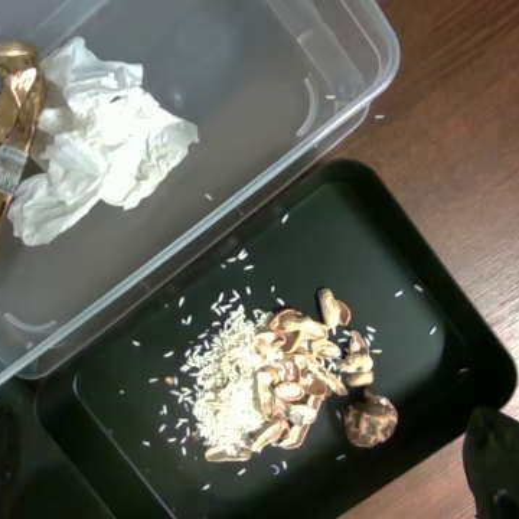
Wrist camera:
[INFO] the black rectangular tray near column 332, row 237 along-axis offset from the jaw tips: 0.23 m.
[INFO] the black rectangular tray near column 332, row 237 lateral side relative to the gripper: Right.
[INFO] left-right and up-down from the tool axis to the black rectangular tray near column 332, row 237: 0.06 m right / 0.05 m down.
